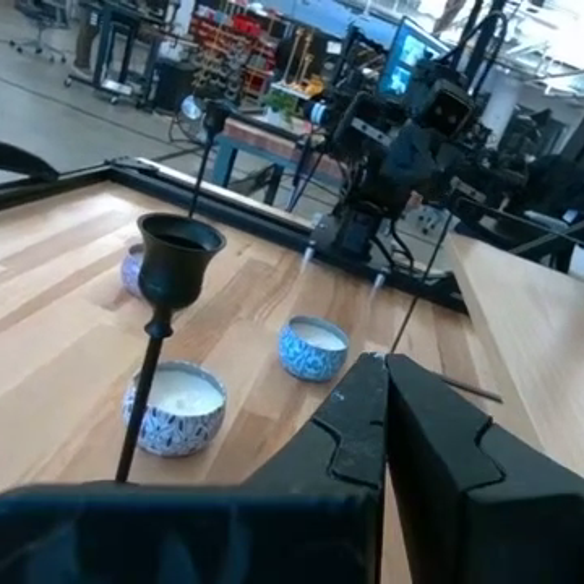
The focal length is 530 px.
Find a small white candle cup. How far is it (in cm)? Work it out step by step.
Location: (188, 391)
Edges: (173, 457), (197, 366)
Apparent size = √((197 - 173)² + (457 - 366)²) = 94 px
Physical size ≈ 6.3 cm
Distance = focal length × physical size / apparent size = 530 × 6.3 / 94 = 35.5 cm
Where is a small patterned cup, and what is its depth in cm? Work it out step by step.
Location: (315, 341)
Edges: (279, 348), (347, 348)
Apparent size = 347 - 279 = 68 px
Physical size ≈ 6.1 cm
Distance = focal length × physical size / apparent size = 530 × 6.1 / 68 = 47.5 cm
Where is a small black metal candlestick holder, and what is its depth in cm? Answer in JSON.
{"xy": [185, 242], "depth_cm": 20.6}
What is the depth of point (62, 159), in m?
3.369
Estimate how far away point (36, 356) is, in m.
0.372
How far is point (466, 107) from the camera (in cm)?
56.9
